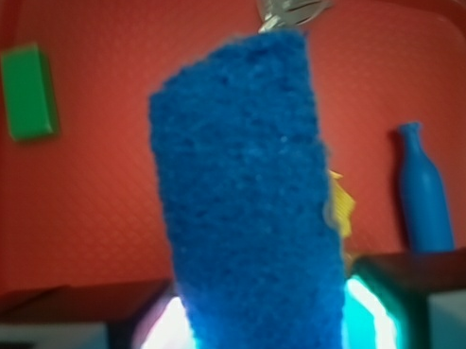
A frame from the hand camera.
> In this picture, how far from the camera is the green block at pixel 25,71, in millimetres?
200 millimetres
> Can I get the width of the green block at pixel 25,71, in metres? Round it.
0.03 metres
